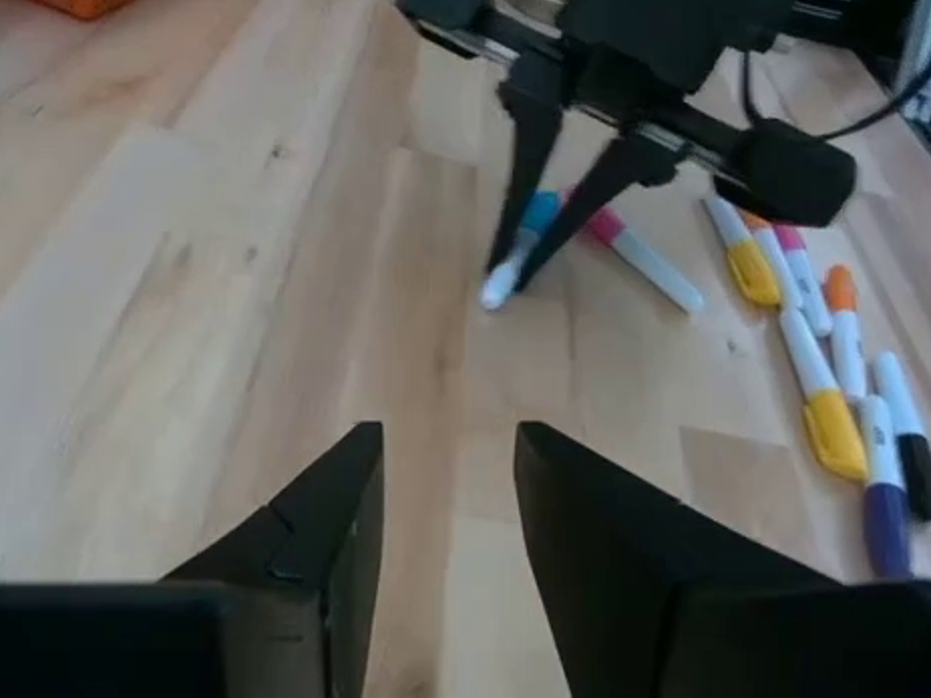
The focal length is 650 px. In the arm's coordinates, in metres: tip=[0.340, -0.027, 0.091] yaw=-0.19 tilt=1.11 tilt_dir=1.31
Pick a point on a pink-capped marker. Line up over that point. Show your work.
Pink-capped marker: pixel (634, 258)
Spot straight below the gripper: (387, 657)
Offset right in the image ≈ 0.115 m
Offset up in the image ≈ 0.179 m
Image right, in the arm's axes = (cos(yaw), sin(yaw)) = (cos(-0.19), sin(-0.19)) = (0.982, -0.189)
Image up, in the arm's axes = (-sin(yaw), cos(yaw)) = (0.189, 0.982)
Move = offset right × image right + offset up × image up = 0.115 × (0.982, -0.189) + 0.179 × (0.189, 0.982) = (0.147, 0.154) m
New position = tip + move = (0.340, -0.027) + (0.147, 0.154) = (0.487, 0.127) m
Length of the move = √(0.147² + 0.154²) = 0.213 m
Lined up before the move (within 0.02 m)? 0.213 ≥ 0.02, so no
